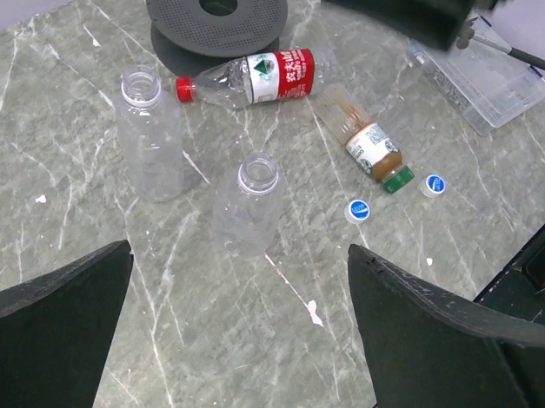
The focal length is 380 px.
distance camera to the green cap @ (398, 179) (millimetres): 506
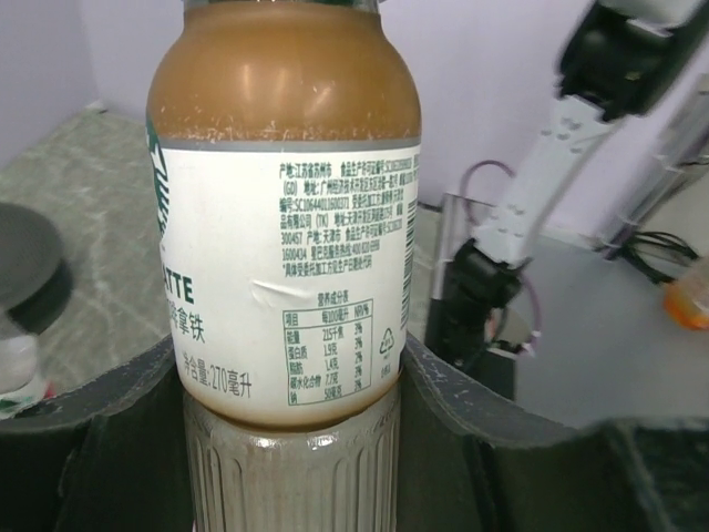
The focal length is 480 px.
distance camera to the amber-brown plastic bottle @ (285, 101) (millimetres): 70
